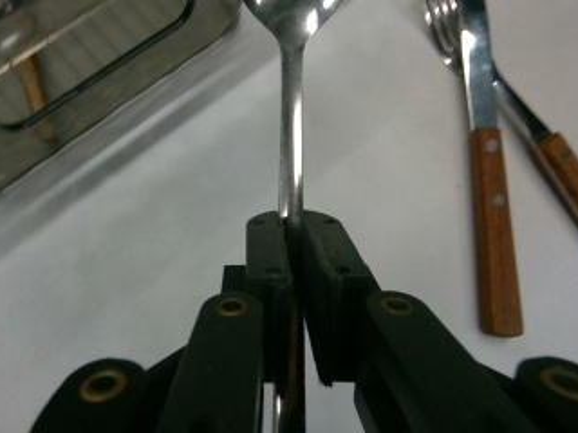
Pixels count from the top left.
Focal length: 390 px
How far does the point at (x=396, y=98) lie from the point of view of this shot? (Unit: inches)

8.1 in

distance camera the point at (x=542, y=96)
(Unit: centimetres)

22.5 cm

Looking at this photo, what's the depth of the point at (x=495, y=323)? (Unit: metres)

0.182 m

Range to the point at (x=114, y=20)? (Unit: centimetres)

17.8 cm

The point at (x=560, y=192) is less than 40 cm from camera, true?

yes

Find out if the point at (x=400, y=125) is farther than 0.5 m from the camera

no

